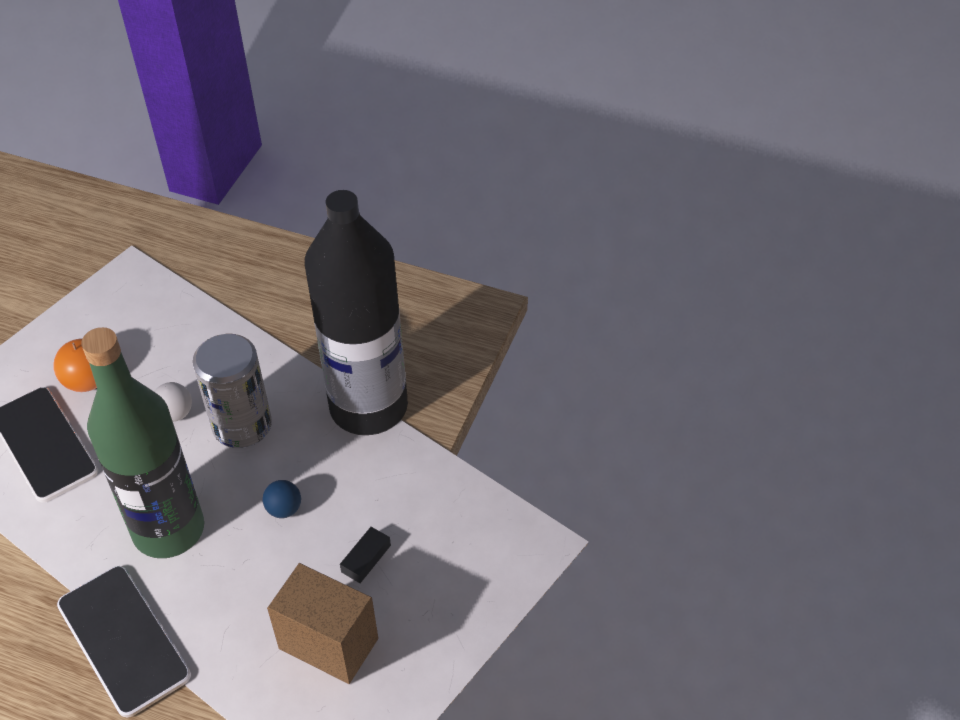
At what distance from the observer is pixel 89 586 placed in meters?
1.329

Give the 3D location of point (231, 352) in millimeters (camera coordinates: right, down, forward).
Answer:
(-256, -8, 1371)

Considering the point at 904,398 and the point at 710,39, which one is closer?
the point at 904,398

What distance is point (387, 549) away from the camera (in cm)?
135.9

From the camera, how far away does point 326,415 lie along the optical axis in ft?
4.824

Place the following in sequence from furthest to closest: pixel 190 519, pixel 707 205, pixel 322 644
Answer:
pixel 707 205 > pixel 190 519 > pixel 322 644

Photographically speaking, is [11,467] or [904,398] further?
[904,398]

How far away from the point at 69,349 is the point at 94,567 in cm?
25.6

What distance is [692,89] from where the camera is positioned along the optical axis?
9.776 feet

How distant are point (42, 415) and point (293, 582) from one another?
16.05 inches

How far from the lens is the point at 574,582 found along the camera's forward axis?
219.1 centimetres

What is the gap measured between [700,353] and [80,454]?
1.363 meters

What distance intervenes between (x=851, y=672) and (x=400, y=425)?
100.5cm

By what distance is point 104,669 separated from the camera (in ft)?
4.172

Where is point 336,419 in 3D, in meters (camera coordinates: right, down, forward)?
(-0.157, 0.065, 1.454)

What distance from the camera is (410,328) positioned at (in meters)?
1.552

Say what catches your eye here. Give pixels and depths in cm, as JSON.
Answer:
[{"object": "bottle", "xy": [357, 319], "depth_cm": 130.4}, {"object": "ball", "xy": [175, 399], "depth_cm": 143.8}]

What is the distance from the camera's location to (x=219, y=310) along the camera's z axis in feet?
5.154
